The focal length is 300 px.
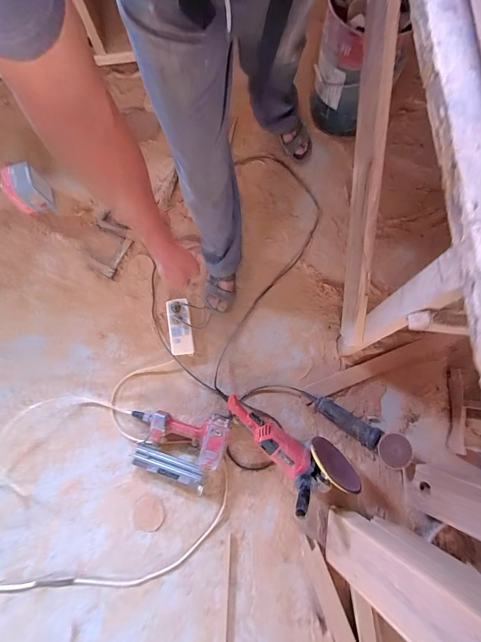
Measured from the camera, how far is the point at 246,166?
1.182 m

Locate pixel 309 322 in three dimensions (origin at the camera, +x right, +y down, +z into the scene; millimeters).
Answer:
(249, 7, 1089)

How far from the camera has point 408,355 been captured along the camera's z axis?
3.406ft

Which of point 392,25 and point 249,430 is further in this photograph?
point 249,430

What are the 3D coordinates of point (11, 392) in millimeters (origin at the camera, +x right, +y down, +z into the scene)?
(-783, 245, 1042)

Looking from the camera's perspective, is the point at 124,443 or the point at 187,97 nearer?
the point at 187,97

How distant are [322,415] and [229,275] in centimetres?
55.4

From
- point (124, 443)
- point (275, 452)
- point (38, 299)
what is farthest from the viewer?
point (38, 299)

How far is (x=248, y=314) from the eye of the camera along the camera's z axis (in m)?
1.091

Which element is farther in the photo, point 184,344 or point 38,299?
point 38,299

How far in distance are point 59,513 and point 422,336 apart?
1.317m

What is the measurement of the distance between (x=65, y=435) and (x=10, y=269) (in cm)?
65.5

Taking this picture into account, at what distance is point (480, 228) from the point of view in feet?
1.300

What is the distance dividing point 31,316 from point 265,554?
1.120m

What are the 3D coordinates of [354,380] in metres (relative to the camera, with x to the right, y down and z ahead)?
(0.383, 0.198, 1.022)

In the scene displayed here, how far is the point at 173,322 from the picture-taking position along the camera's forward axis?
3.410ft

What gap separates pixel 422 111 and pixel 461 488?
1309 mm

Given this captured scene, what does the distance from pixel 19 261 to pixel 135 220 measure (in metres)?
0.992

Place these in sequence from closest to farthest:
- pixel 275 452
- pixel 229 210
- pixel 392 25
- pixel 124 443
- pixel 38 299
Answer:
pixel 392 25, pixel 229 210, pixel 275 452, pixel 124 443, pixel 38 299

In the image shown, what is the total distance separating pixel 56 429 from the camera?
1.023 m

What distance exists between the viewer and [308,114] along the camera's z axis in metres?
1.241

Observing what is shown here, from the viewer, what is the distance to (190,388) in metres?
1.027

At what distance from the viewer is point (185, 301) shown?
1.061 meters
